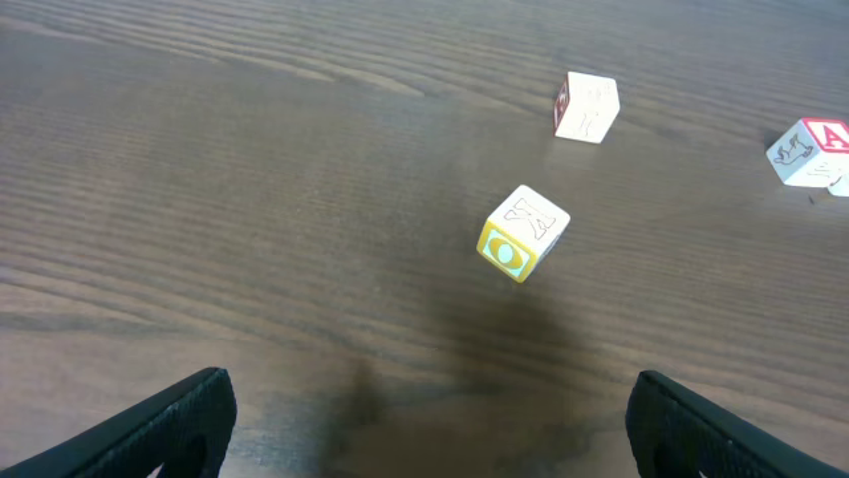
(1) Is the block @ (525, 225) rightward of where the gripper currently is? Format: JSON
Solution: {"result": true}
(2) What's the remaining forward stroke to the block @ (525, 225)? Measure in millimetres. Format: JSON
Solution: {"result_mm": 114}
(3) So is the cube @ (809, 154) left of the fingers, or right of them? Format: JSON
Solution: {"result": "right"}
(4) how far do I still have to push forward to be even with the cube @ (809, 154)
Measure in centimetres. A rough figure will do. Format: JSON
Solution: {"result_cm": 19}
